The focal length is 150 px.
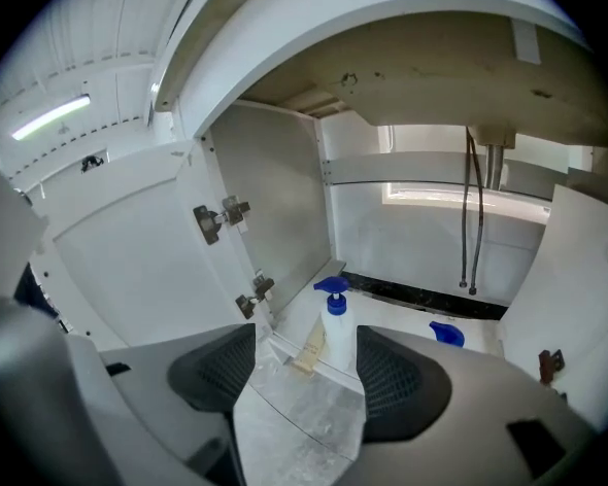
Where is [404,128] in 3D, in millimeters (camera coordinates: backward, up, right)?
(-369, 354, 306)

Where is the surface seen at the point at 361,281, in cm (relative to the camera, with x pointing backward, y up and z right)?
(-71.8, -18.7, 27.7)

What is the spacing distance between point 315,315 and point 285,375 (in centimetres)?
27.3

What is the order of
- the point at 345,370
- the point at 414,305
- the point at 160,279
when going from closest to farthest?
the point at 160,279, the point at 345,370, the point at 414,305

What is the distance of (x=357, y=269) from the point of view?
0.704 meters

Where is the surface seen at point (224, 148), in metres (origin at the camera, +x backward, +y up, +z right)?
(-0.248, 0.176, -0.148)

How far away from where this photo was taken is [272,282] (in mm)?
363

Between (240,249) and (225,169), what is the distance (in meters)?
0.159

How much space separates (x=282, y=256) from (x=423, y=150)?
495mm

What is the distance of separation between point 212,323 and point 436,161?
25.95 inches

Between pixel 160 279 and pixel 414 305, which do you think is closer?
pixel 160 279

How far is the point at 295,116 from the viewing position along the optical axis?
382 millimetres

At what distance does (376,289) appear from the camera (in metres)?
0.680

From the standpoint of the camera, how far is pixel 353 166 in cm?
47.6

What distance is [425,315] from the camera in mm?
321

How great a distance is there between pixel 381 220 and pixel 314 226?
25.3 cm

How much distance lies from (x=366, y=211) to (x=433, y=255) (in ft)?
0.976

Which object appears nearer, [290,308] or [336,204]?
[290,308]

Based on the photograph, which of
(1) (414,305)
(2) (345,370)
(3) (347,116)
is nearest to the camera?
(2) (345,370)

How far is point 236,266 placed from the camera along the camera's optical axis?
10.99 inches

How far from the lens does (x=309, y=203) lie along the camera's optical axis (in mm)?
489

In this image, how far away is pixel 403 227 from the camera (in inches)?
19.75
